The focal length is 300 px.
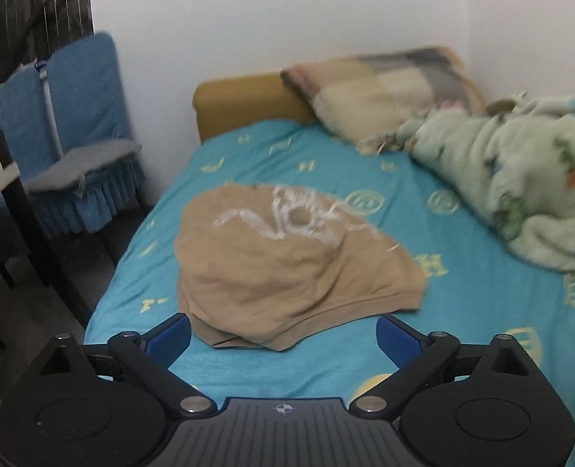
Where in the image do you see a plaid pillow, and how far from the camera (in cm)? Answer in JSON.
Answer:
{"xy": [383, 90], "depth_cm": 78.8}

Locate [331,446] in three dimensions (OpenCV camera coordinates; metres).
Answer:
(0.008, 0.040, 0.046)

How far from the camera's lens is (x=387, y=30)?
2.923 feet

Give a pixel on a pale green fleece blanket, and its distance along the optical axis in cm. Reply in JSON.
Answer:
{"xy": [523, 182], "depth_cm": 35.2}

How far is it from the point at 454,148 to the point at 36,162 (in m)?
1.586

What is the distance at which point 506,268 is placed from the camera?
0.377 m

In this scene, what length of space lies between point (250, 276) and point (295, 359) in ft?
0.320

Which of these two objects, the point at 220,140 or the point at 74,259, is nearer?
the point at 220,140

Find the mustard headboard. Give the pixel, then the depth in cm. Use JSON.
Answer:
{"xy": [242, 102], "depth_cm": 92.8}

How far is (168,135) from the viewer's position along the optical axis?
3.667 ft

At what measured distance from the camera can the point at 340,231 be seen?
1.225 ft

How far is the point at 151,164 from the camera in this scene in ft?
3.896

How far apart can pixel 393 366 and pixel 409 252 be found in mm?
195

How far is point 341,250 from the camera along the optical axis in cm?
36.1

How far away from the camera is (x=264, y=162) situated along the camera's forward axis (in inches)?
27.22

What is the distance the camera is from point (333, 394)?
0.817 ft

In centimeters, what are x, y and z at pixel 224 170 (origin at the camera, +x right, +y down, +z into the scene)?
(-14.4, -14.5, 66.7)

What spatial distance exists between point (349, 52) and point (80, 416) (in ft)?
3.884

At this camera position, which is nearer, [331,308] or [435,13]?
[331,308]

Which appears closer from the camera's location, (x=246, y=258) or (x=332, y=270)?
(x=246, y=258)

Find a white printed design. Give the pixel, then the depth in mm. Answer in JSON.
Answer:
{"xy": [285, 222], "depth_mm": 329}
